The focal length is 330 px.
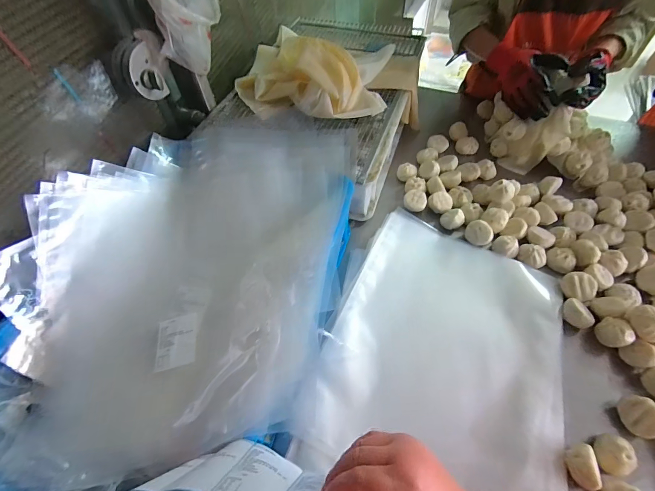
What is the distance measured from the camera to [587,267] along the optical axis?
622 millimetres

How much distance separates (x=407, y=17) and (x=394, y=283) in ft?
8.201

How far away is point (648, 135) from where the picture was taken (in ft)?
2.904

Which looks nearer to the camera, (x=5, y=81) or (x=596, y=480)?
(x=596, y=480)

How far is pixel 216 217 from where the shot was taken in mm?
605

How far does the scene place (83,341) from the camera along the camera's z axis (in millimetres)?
501

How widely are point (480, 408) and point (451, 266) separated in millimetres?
247

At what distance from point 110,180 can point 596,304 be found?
0.883 metres

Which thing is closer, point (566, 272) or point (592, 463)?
point (592, 463)

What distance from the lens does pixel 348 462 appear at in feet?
0.899

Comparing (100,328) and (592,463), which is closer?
(592,463)

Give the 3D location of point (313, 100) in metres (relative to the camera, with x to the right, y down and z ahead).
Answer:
(-0.031, -0.320, 0.726)

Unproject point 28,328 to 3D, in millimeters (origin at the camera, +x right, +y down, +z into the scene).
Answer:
(-443, 123, 487)

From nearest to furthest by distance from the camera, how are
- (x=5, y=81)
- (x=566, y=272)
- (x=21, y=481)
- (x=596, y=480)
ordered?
(x=21, y=481)
(x=596, y=480)
(x=5, y=81)
(x=566, y=272)

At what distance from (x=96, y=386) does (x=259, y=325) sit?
0.250 meters

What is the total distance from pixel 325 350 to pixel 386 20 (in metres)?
2.666

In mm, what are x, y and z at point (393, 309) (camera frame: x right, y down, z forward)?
(119, 115, 593)

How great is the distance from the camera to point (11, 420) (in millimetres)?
444

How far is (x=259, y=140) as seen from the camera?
65.7cm

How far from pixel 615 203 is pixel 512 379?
449mm

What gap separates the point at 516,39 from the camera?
30.96 inches

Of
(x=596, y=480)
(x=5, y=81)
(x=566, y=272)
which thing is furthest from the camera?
(x=566, y=272)

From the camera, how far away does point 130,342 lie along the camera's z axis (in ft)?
1.637
